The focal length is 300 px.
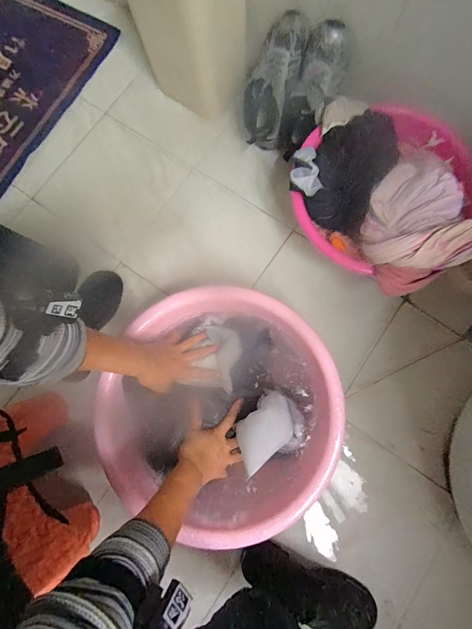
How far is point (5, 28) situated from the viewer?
0.834 m

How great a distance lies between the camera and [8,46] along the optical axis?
840 mm

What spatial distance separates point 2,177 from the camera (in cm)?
78.7

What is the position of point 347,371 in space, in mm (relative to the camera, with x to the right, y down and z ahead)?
(249, 127, 670)

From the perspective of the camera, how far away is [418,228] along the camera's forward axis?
48.7 cm

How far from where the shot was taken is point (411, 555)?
59.6 centimetres

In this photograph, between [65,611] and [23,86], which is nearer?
[65,611]

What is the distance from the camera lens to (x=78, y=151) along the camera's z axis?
0.805 meters

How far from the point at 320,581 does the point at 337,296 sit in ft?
1.802

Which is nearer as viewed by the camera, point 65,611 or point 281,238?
point 65,611

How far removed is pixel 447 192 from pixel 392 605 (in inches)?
29.46

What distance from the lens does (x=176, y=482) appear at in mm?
440

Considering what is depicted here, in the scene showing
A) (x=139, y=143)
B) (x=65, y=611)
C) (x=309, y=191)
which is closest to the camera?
(x=65, y=611)

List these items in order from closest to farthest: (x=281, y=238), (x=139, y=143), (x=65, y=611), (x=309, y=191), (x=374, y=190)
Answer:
(x=65, y=611)
(x=374, y=190)
(x=309, y=191)
(x=281, y=238)
(x=139, y=143)

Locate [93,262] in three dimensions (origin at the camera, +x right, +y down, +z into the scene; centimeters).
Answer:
(-33.4, -12.2, 71.4)

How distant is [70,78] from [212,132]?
425 millimetres

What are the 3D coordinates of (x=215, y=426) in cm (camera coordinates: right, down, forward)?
(-3.6, 20.4, 55.9)

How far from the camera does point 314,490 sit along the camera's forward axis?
50.0 centimetres

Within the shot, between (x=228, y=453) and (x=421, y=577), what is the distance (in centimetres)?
43.9

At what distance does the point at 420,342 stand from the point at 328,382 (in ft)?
0.930

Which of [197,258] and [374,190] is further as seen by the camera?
[197,258]

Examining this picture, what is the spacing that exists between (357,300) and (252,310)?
274mm

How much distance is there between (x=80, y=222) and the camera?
0.760 m
